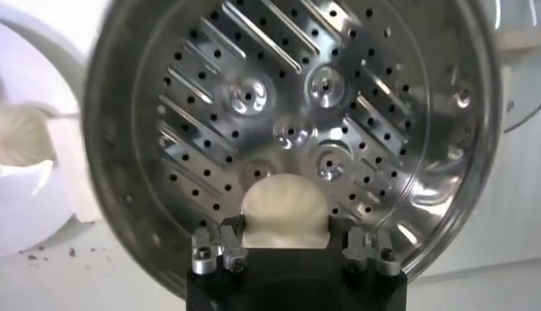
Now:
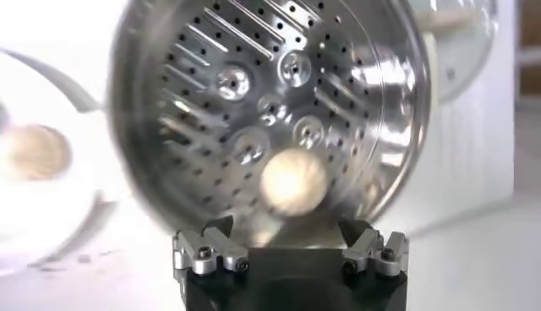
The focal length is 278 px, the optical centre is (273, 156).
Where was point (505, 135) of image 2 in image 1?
out of view
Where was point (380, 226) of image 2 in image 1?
hidden
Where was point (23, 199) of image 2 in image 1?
out of view
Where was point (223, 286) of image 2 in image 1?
on the gripper
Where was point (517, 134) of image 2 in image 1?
out of view
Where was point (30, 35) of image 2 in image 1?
out of view
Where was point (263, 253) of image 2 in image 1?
on the gripper
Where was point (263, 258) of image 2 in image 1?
on the gripper
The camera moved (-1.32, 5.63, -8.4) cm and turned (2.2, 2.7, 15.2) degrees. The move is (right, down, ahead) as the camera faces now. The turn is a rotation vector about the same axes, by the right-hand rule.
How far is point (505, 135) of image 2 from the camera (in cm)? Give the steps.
In image 1: out of view, so can't triangulate
Estimated depth ≈ 62.5 cm
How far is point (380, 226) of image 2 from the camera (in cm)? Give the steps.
In image 1: hidden, so can't triangulate
Estimated depth ≈ 57.5 cm
